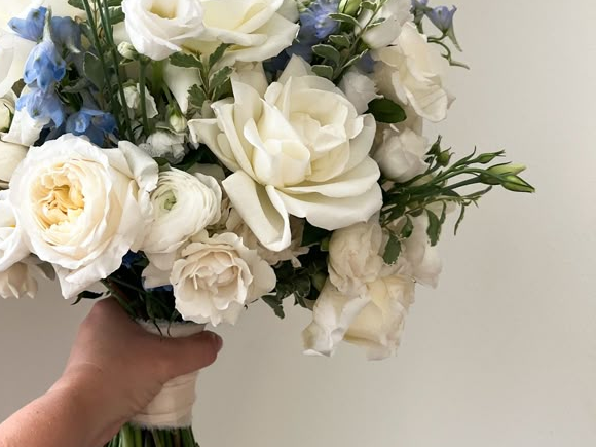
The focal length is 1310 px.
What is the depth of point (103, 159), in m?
0.74
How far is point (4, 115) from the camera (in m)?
0.81
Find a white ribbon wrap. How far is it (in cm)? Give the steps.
Location: (174, 388)
Endpoints: (166, 427), (178, 322)
Span in the image = √((178 − 166)² + (427 − 322)²) = 106 px
Physical span ≈ 7.5 cm
Distance = focal length × physical span ÷ span in the image = 1310 × 7.5 ÷ 106 = 92.7 cm
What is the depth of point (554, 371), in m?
0.99
